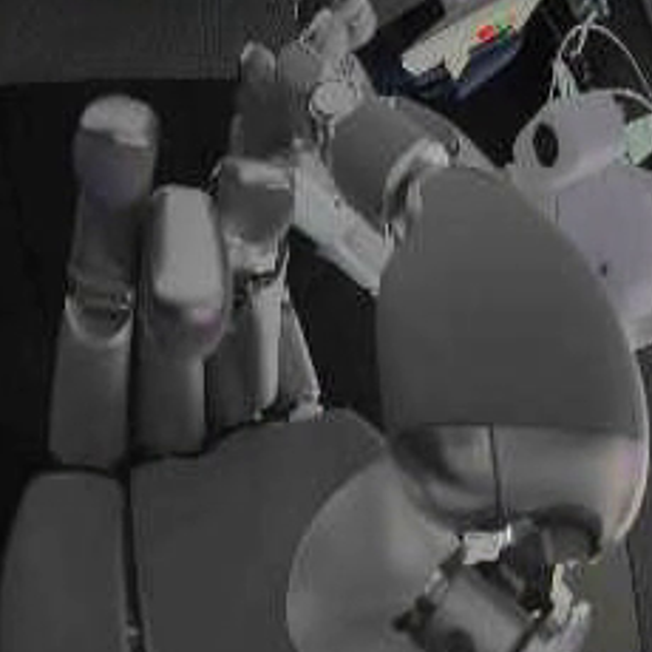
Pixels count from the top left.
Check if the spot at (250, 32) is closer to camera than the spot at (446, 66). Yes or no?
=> Yes
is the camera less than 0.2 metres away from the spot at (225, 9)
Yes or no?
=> No
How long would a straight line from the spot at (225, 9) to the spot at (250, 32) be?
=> ~0.082 metres
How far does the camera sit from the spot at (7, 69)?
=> ~0.215 metres
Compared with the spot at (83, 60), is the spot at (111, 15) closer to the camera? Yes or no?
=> Yes
